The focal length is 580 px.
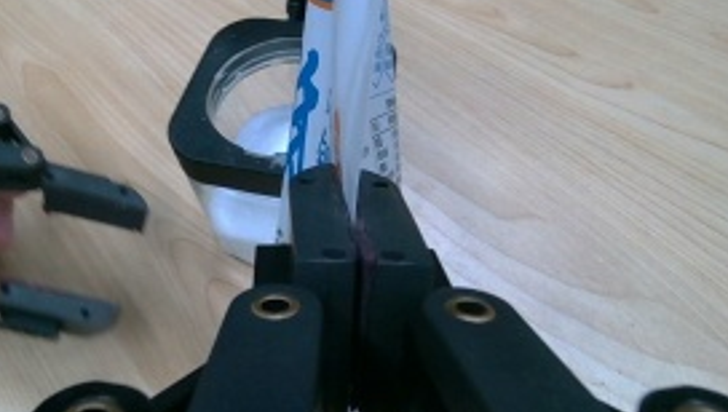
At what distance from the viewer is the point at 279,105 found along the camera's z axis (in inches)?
8.86

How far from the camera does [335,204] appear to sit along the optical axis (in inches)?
3.88

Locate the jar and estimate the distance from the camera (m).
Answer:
(242,127), 0.212 m

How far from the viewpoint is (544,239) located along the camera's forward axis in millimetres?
265

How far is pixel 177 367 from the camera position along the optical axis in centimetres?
23.5

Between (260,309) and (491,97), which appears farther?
(491,97)

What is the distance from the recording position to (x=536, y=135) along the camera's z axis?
11.66 inches

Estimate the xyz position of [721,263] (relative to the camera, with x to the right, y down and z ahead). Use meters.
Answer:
(0.145, 0.023, 0.259)

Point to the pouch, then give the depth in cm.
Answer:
(354, 36), 10.9 cm

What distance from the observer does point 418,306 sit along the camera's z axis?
0.081m

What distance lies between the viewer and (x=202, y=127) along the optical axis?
7.76 inches

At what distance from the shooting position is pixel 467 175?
11.18 inches

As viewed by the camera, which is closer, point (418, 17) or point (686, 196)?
point (686, 196)

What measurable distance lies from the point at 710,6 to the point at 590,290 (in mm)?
196

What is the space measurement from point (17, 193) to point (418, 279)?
183mm

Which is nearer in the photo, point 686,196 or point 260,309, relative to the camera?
point 260,309

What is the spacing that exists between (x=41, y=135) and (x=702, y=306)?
0.327 meters

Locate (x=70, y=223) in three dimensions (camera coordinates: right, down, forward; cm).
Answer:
(-14.5, 0.9, 27.3)

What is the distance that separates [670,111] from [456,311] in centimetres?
27.2
